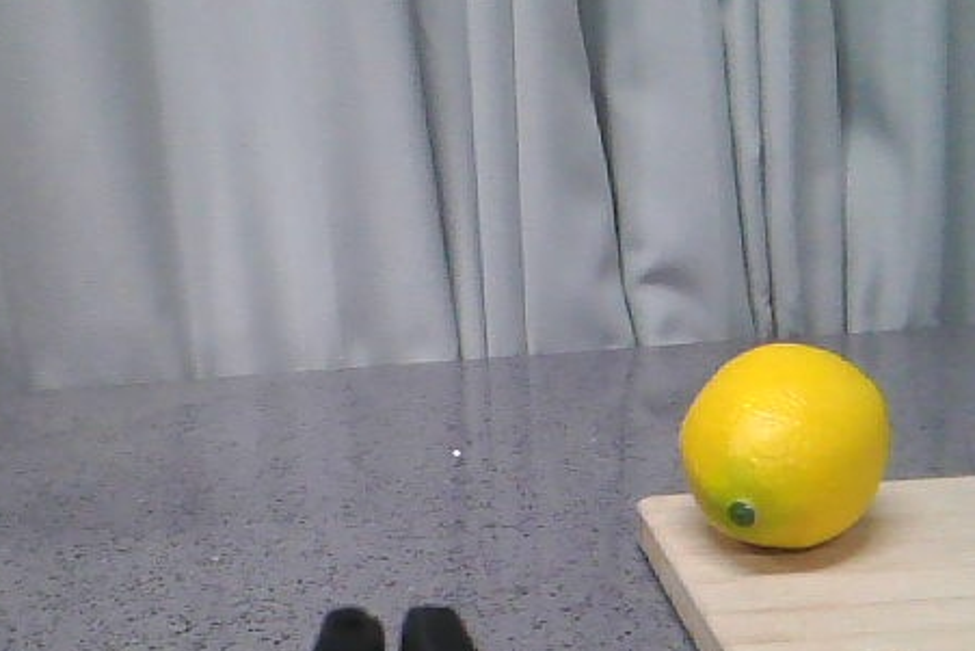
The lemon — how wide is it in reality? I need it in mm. roughly 67mm
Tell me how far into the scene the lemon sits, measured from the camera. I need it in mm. roughly 346mm
